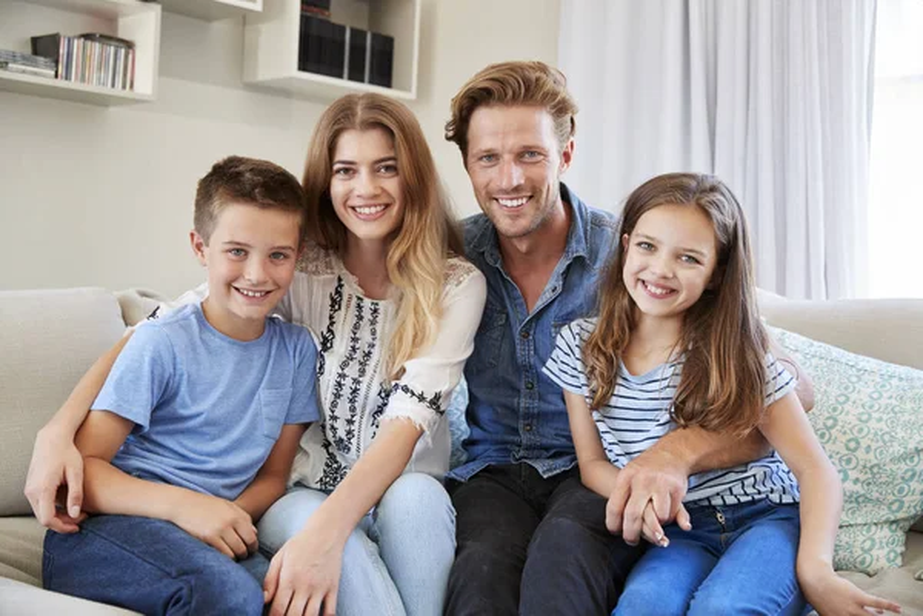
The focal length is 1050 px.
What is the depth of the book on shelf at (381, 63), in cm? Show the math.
Endpoints: (382, 34), (379, 86)
Real size ≈ 17.2 cm
Size in the image = sqrt((382 - 379)^2 + (86 - 34)^2) = 52 px
Distance from the camera = focal length * real size / size in the image = 1050 * 17.2 / 52 = 347.3 cm
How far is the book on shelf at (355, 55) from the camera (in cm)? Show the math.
Endpoints: (358, 28), (355, 82)
Real size ≈ 17.2 cm
Size in the image = sqrt((358 - 355)^2 + (82 - 28)^2) = 54 px
Distance from the camera = focal length * real size / size in the image = 1050 * 17.2 / 54 = 334.4 cm
